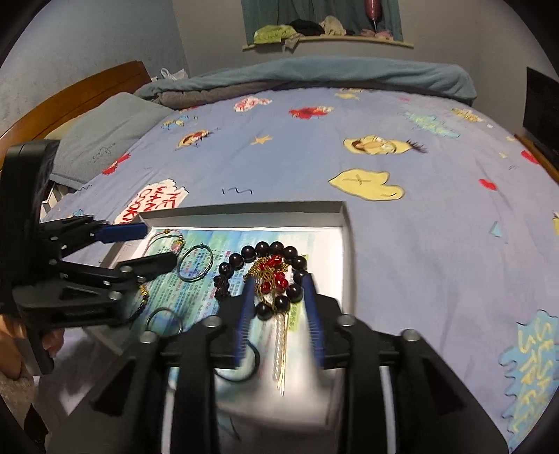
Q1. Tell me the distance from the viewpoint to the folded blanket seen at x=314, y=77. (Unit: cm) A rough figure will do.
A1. 77 centimeters or so.

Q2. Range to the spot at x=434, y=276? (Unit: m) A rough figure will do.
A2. Estimated at 0.15 meters.

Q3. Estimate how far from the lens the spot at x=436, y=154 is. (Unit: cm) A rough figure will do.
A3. It's roughly 29 centimeters from the lens.

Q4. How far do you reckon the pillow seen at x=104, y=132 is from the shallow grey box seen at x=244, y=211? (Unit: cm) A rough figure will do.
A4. 91 centimeters or so.

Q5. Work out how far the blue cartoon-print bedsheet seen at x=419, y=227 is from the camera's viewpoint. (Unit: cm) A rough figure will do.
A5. About 20 centimeters from the camera.

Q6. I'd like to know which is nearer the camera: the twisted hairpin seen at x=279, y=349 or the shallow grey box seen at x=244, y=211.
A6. It looks like the twisted hairpin is nearer.

